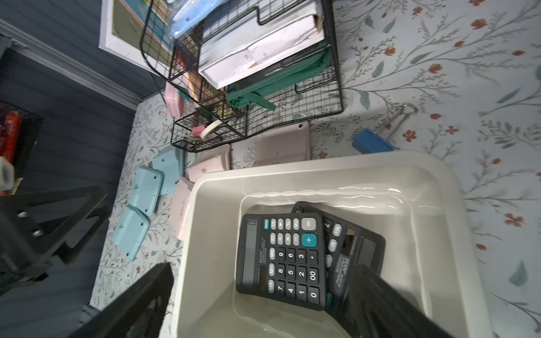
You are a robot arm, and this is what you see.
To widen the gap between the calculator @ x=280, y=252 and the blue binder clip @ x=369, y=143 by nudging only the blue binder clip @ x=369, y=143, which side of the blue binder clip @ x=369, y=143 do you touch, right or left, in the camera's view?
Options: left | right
left
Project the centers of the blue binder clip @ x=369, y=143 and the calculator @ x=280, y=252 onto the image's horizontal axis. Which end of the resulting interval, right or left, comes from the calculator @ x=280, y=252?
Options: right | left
left
